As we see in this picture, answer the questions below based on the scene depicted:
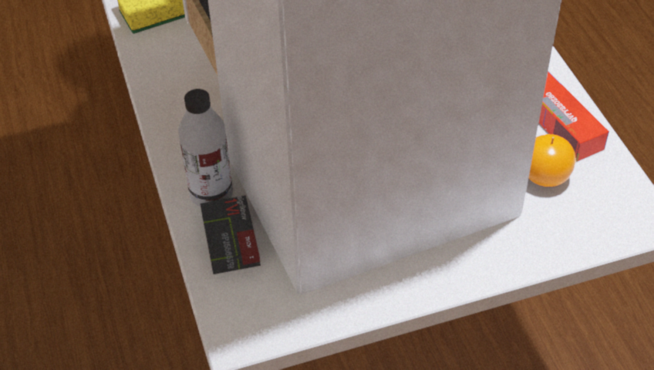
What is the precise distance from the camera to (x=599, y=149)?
4.566 ft

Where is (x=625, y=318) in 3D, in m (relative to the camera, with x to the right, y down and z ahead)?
(0.553, 0.248, 1.952)

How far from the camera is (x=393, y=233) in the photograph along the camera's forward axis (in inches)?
48.81

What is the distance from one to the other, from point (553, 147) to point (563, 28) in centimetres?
126.3

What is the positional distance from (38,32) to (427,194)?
5.229ft

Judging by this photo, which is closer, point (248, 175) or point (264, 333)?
point (264, 333)

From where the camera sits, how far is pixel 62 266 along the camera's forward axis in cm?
205.8

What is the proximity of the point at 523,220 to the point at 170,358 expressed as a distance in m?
0.84

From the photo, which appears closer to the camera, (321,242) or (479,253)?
(321,242)

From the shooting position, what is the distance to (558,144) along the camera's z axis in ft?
4.34

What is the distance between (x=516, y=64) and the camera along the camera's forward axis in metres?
1.11

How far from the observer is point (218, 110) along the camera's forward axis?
1.46 meters

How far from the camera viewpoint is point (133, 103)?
147.9 cm

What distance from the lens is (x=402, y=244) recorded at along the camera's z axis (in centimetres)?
126.4

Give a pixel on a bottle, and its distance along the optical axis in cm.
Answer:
[204, 149], 126.5 cm

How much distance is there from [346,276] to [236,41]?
318mm

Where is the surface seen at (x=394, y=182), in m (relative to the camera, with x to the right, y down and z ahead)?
(0.075, -0.003, 1.172)

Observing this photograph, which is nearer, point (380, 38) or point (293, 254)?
point (380, 38)
